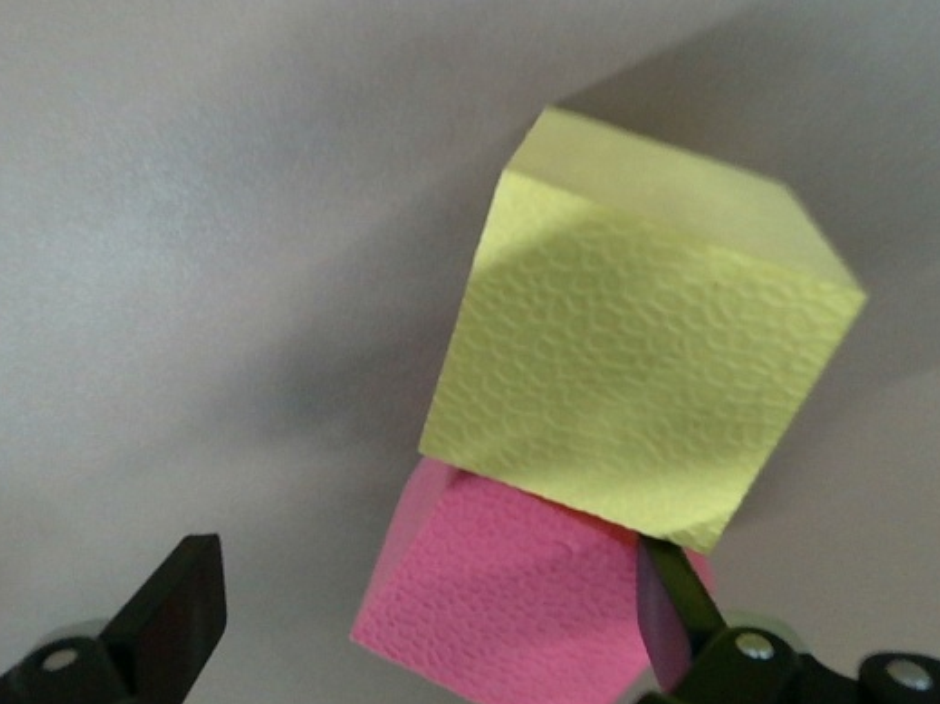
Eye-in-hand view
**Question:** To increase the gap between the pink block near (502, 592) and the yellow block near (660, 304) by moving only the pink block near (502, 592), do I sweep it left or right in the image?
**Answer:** Left.

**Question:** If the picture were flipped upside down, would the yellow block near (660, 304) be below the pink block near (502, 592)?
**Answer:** Yes.

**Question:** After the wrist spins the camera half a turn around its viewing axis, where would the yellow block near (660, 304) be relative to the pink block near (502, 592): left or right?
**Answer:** Left.

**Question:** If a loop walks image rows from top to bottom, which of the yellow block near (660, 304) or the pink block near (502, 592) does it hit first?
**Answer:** The yellow block.

